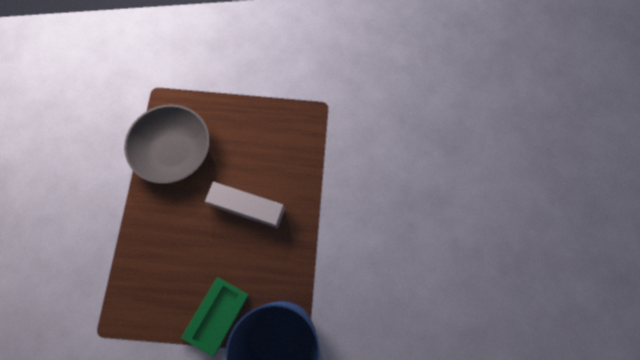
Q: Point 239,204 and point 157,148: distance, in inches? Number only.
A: 6.4
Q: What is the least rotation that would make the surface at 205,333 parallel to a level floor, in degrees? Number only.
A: 0
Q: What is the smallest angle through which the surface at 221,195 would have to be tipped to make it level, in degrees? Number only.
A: 0
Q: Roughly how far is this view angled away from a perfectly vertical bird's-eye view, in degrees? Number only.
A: 16
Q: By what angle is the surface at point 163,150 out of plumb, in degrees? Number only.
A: 90
